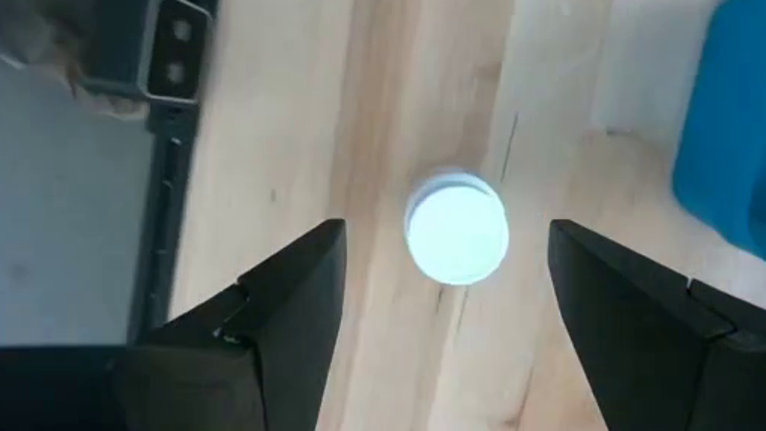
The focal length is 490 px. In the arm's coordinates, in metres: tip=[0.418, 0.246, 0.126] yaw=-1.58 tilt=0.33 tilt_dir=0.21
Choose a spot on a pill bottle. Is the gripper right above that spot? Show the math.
Pill bottle: at (457, 229)
Going straight down, the gripper lands at: (455, 208)
Offset right in the picture: about 0.000 m
Offset up in the picture: about -0.008 m
Picture right, in the arm's axes = (cos(yaw), sin(yaw)) = (cos(-1.58), sin(-1.58)) = (-0.009, -1.000)
Picture up, in the arm's axes = (-sin(yaw), cos(yaw)) = (1.000, -0.009)
Move = offset right * picture right + offset up * picture up = 0.000 * (-0.009, -1.000) + (-0.008) * (1.000, -0.009) = (-0.008, 0.000) m
New position = tip + move = (0.418, 0.246) + (-0.008, 0.000) = (0.410, 0.246) m
Length of the move = sqrt((-0.008)^2 + 0.000^2) = 0.008 m
Lined up (within 0.02 m)? 0.008 < 0.02, so yes
